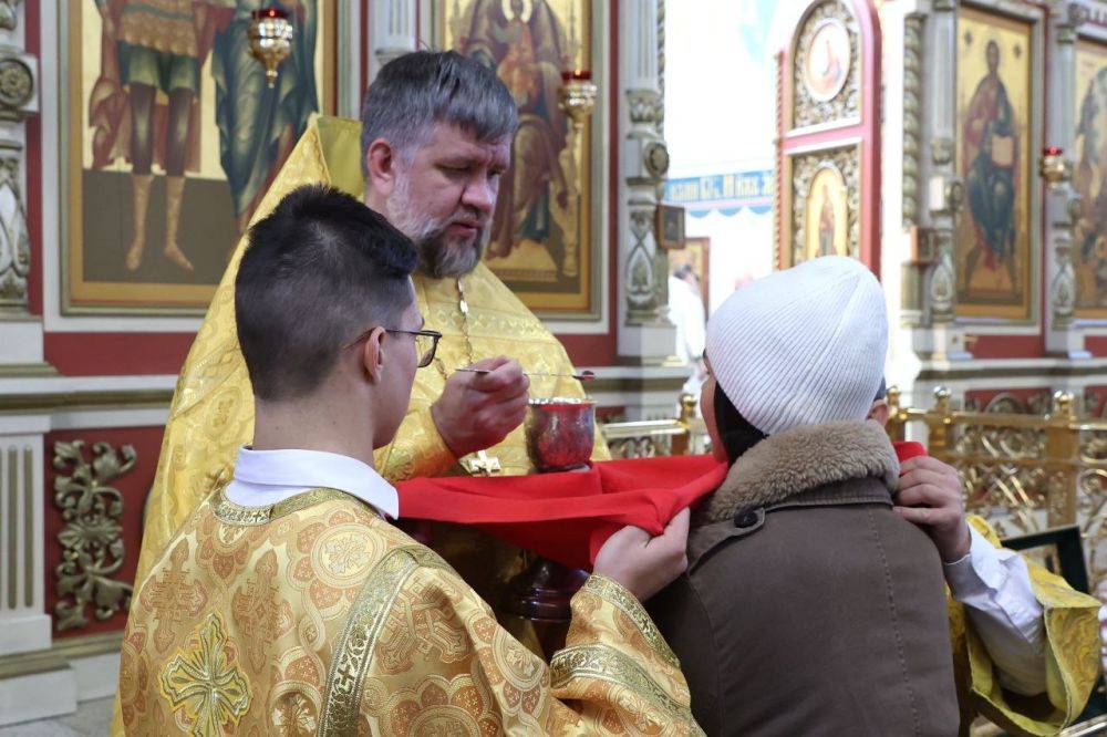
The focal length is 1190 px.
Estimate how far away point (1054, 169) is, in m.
9.98
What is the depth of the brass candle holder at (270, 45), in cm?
518.8
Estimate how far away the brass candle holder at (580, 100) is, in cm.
664.1
